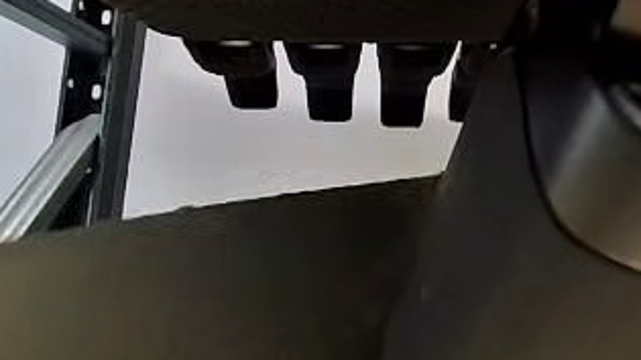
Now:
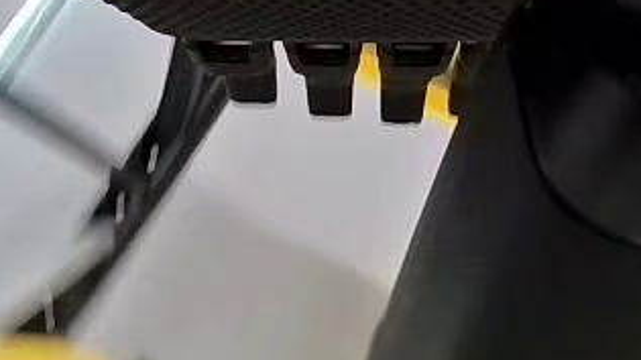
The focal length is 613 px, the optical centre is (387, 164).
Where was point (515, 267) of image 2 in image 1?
on the gripper
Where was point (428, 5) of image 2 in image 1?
on the gripper
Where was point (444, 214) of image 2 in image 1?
on the gripper
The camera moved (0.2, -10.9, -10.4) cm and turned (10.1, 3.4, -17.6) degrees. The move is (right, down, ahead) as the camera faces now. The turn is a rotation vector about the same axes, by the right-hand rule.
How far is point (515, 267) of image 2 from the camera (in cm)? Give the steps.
Same point in image 1: it moves with the camera, so can't triangulate
Depth ≈ 8.1 cm
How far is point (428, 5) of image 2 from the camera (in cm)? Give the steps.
Same point in image 1: it moves with the camera, so can't triangulate
Depth ≈ 7.6 cm
